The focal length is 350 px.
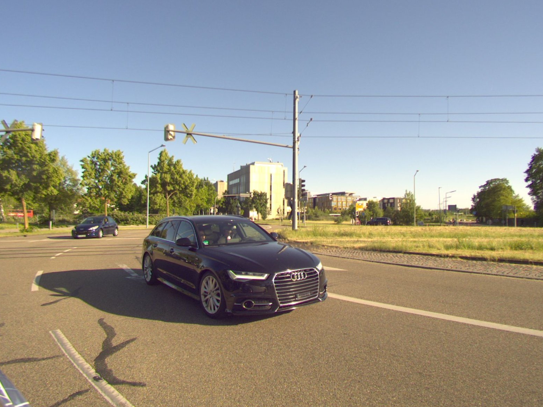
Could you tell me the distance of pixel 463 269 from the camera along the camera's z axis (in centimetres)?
864

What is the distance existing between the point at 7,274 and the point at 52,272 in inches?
38.2

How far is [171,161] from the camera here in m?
48.1

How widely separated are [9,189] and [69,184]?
15428 millimetres

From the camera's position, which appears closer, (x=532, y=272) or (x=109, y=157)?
(x=532, y=272)

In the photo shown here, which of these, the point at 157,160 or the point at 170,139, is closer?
the point at 170,139

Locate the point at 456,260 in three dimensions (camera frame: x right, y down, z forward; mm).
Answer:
(5064, 1529, 9548)

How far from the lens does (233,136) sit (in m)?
20.3

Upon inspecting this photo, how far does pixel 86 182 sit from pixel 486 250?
37.4 m

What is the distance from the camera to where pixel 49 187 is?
30828mm

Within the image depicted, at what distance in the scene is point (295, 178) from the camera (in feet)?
68.4

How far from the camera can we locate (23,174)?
96.5 feet

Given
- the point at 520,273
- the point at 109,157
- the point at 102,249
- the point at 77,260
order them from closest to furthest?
the point at 520,273 < the point at 77,260 < the point at 102,249 < the point at 109,157

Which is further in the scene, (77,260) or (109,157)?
(109,157)

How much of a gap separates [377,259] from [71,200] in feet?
135

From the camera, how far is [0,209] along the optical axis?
5476 cm

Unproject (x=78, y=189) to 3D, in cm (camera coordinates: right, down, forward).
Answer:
(-2457, -168, 4418)

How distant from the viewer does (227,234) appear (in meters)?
7.54

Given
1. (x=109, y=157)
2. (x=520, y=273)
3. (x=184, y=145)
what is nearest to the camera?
(x=520, y=273)

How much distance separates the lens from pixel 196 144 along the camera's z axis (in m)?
20.0

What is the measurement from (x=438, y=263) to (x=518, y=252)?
3.48 m

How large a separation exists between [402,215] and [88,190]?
2387 inches

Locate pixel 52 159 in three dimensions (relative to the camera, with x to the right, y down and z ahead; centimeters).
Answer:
(-1854, -363, 2919)
